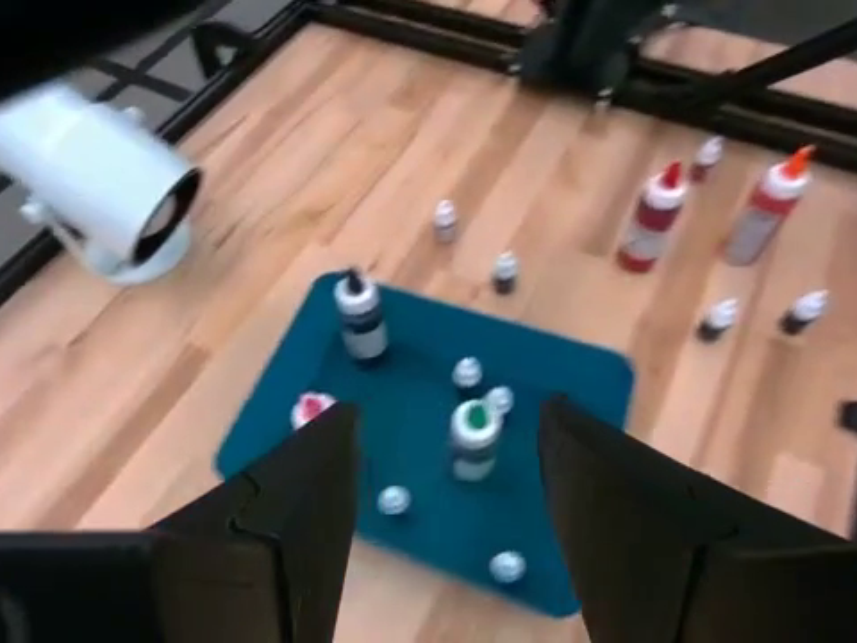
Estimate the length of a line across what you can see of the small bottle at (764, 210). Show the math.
True size ≈ 12.1 cm
Edges: (728, 262), (811, 146)
Size in pixels = √((811 − 728)² + (262 − 146)²) = 143 px
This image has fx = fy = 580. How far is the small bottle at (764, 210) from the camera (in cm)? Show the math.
Depth = focal length × true size ÷ size in pixels = 580 × 12.1 ÷ 143 = 49.1 cm
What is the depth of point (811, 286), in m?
0.52
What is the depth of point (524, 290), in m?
0.53
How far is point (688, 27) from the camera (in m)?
0.72
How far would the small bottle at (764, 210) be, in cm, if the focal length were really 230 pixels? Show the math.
Depth = focal length × true size ÷ size in pixels = 230 × 12.1 ÷ 143 = 19.5 cm
